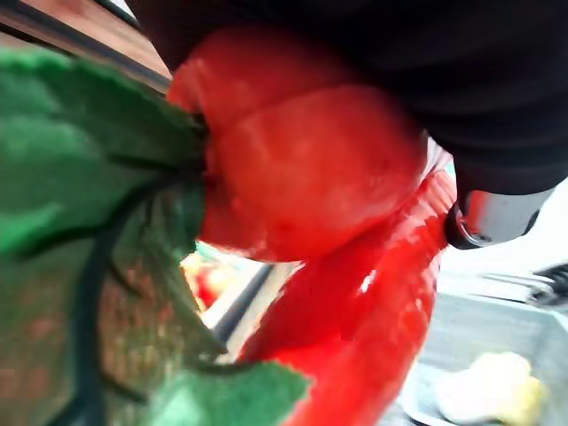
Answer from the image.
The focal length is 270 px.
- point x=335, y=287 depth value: 0.083m
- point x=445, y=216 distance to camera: 0.135m
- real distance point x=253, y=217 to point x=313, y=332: 0.035m
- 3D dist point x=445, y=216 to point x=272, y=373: 0.116m
